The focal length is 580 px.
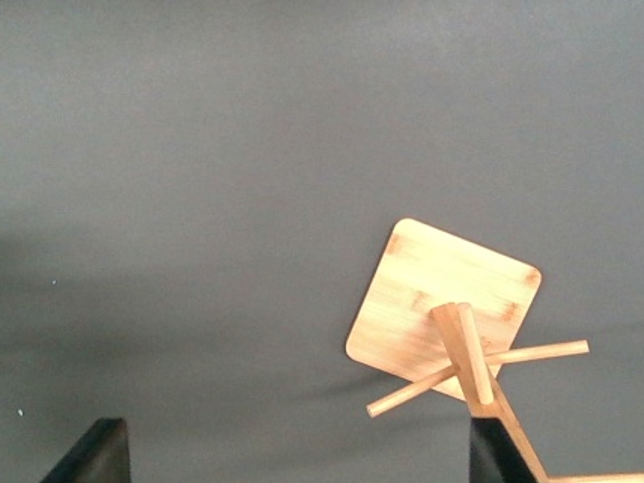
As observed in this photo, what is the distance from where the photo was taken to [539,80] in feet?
1.861

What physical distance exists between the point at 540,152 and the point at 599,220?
0.309ft

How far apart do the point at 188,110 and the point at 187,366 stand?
27.5cm

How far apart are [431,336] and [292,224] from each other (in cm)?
18.6

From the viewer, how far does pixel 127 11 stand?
57.1cm

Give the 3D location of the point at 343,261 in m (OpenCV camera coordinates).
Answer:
(0.023, 0.020, 0.611)

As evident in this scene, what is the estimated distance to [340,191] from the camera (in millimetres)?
597

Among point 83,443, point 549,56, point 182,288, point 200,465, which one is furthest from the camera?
point 200,465

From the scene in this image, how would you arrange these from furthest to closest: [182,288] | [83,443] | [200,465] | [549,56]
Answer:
1. [200,465]
2. [182,288]
3. [549,56]
4. [83,443]

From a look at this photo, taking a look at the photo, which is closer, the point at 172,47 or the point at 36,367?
the point at 172,47

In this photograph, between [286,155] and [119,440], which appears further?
[286,155]

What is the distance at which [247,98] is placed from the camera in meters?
0.582

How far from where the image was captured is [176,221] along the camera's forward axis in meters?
0.610

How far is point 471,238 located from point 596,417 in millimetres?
246

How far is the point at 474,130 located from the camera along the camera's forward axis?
57.9 cm

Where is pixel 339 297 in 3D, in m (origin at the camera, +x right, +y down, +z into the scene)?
(0.018, 0.059, 0.618)

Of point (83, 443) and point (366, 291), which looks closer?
point (83, 443)

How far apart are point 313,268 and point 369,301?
6.8cm

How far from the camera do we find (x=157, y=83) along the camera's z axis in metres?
0.583

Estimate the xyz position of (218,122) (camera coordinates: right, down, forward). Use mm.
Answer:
(-104, -120, 588)

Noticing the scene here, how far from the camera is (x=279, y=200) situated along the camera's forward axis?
60.1 centimetres

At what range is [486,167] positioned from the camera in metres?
0.586

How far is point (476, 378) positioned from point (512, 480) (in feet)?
0.934
